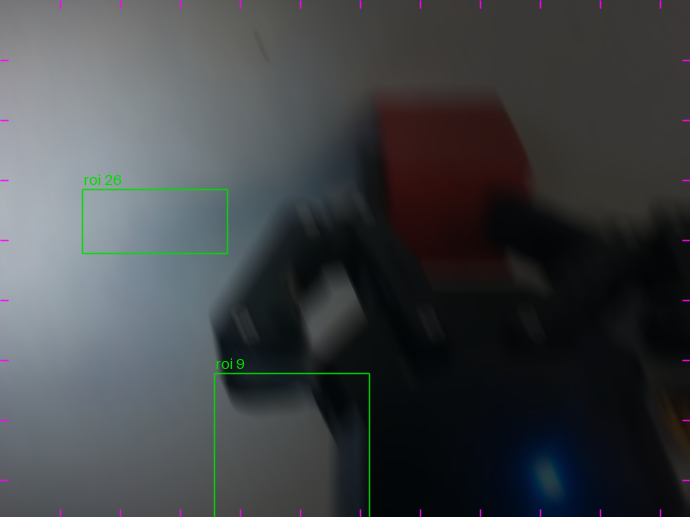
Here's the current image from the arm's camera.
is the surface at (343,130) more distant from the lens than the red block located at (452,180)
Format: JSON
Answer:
{"answer": true}
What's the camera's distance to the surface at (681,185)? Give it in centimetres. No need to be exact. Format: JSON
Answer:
{"answer_cm": 30}
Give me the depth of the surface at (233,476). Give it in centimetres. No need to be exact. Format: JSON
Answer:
{"answer_cm": 43}
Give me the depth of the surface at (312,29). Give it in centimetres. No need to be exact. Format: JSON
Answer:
{"answer_cm": 25}
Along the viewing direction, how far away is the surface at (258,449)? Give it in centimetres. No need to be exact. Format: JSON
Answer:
{"answer_cm": 41}
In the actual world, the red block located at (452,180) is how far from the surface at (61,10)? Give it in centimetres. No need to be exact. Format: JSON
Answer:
{"answer_cm": 15}
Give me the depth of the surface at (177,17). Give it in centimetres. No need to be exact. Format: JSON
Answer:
{"answer_cm": 24}
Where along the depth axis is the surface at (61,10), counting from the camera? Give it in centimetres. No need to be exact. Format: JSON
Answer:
{"answer_cm": 24}
